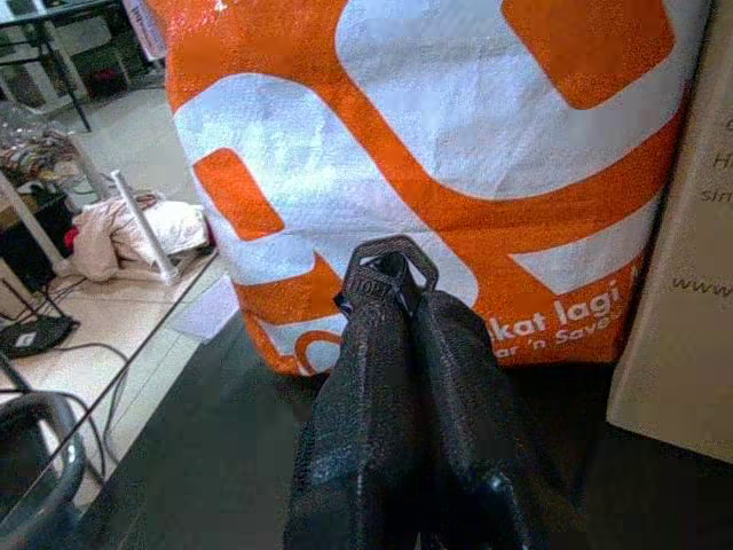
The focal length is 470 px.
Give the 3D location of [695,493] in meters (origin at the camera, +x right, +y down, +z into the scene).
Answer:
(0.176, 0.119, 0.248)

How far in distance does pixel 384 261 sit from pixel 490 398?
5.2cm

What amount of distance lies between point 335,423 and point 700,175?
18.6 cm

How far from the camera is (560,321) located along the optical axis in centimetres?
26.2

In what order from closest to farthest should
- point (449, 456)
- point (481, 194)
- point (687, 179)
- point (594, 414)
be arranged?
point (449, 456), point (687, 179), point (481, 194), point (594, 414)

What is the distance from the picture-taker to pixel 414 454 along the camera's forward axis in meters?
0.060

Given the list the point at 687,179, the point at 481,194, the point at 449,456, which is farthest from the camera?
the point at 481,194

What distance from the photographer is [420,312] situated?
8.8cm

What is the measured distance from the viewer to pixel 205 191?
0.945ft

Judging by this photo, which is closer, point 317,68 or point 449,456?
point 449,456

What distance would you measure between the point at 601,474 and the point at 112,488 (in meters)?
0.310

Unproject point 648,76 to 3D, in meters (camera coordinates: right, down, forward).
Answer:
(0.116, -0.079, 0.191)

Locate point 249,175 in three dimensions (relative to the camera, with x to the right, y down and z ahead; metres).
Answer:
(-0.065, -0.052, 0.260)

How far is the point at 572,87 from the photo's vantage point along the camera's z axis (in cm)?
19.0

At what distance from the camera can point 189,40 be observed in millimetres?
231

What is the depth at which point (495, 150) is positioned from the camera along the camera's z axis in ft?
0.686

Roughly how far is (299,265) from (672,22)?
208 mm

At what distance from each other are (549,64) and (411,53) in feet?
0.182

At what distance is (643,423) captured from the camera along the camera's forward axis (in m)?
0.268

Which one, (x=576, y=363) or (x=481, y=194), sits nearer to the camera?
(x=481, y=194)

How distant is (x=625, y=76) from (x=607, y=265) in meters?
0.094

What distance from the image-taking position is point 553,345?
0.904 ft

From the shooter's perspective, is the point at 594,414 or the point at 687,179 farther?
the point at 594,414
